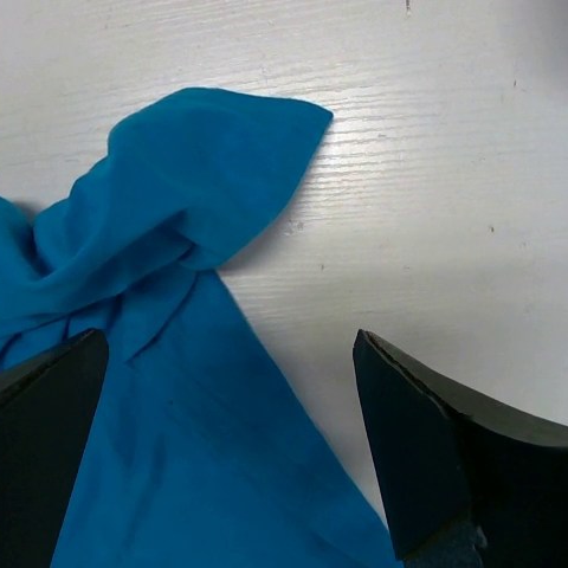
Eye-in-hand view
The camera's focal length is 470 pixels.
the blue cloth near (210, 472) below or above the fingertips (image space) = Below.
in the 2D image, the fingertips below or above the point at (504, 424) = Above.
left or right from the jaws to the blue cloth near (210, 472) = Left.
